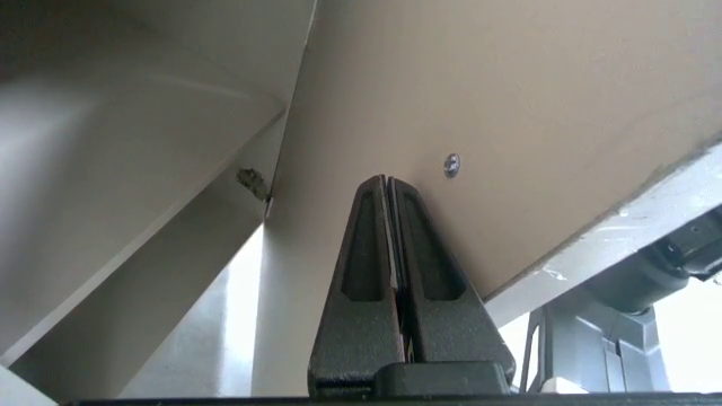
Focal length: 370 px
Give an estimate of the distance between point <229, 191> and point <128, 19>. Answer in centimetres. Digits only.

27.4

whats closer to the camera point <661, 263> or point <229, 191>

point <661, 263>

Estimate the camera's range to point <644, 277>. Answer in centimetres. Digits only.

37.8

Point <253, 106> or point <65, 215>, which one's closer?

point <65, 215>

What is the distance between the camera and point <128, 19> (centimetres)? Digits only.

44.2

